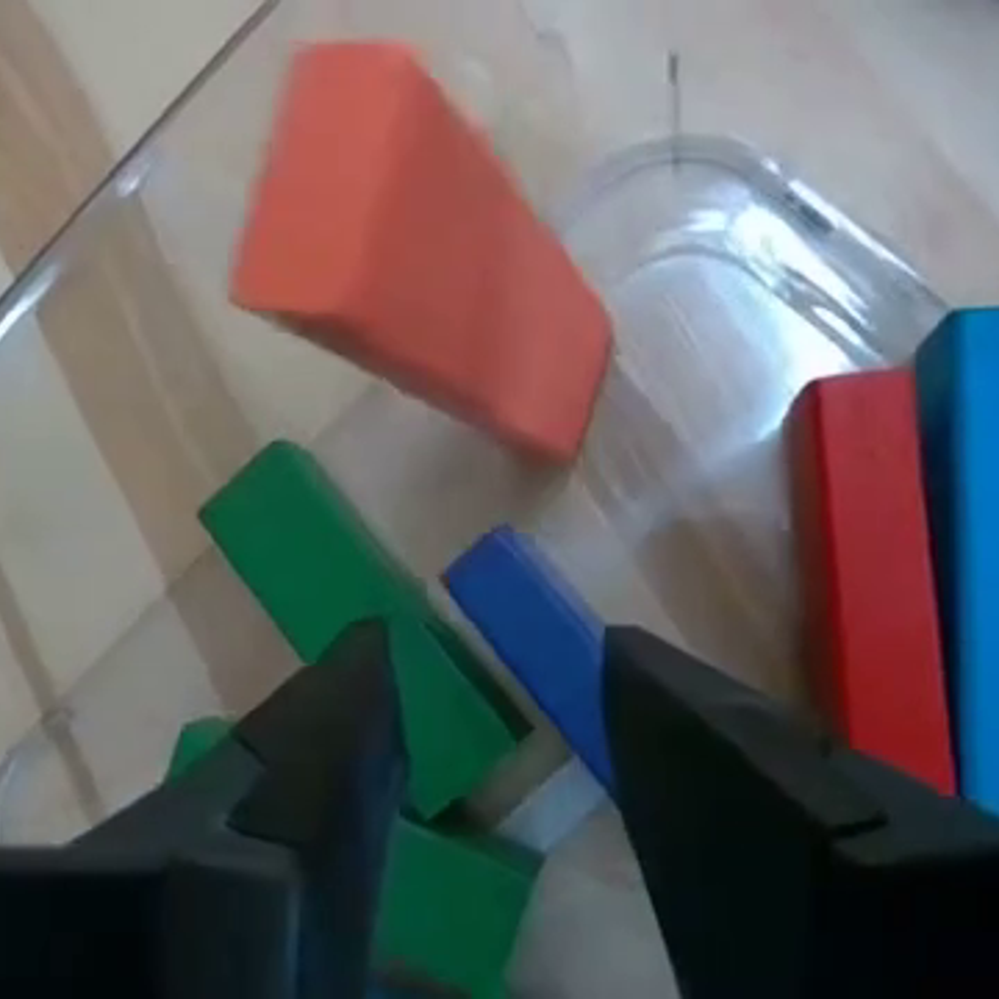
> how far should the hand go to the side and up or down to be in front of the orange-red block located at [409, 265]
left 0.5in, up 1.8in
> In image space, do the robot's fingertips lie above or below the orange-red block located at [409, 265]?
below
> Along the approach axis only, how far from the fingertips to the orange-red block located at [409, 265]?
0.6in
